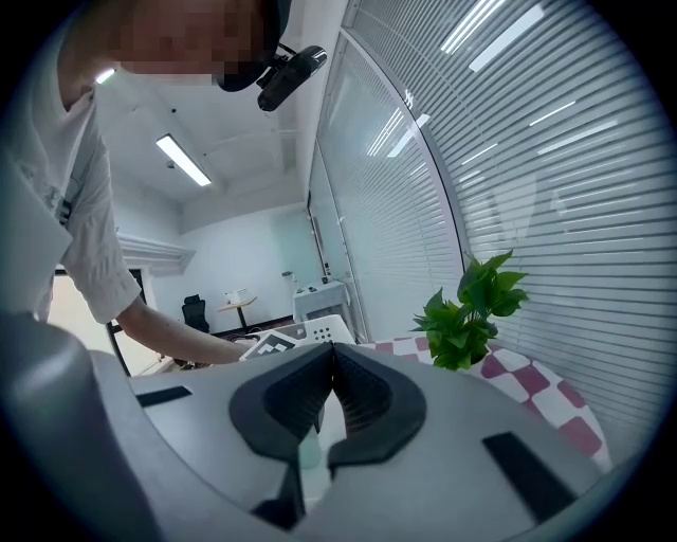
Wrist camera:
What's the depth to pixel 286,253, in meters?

3.35 m

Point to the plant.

471,311

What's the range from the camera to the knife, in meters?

not in this picture

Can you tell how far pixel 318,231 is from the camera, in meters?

3.44 m

